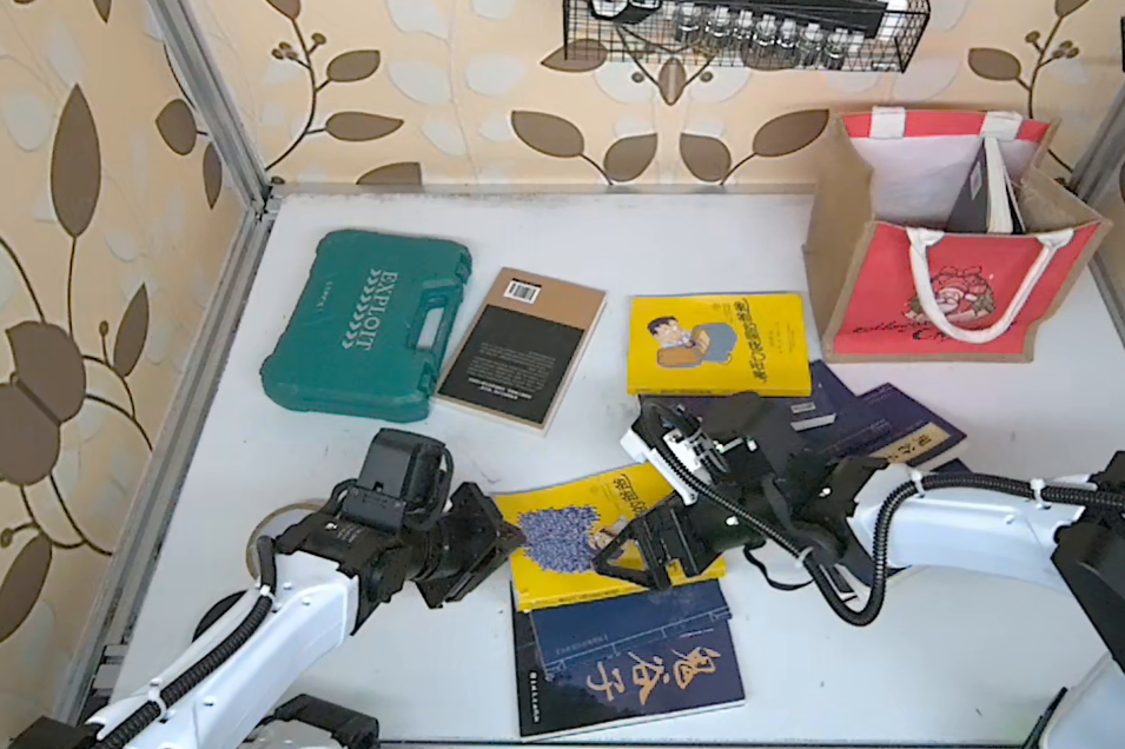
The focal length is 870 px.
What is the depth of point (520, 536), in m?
0.85
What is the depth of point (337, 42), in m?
1.08
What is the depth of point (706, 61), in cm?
110.3
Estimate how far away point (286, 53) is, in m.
1.09
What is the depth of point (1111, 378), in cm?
102.6
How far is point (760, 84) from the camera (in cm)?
111.6
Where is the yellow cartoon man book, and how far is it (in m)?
(679, 344), 1.024 m
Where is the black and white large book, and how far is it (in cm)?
(992, 203), 92.3 cm
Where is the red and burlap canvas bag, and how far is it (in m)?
(946, 234), 0.866 m
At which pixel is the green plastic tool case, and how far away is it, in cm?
(368, 332), 100.8 cm
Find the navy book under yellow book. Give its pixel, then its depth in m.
(828, 413), 0.952 m
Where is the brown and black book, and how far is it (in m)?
(516, 365), 1.023 m
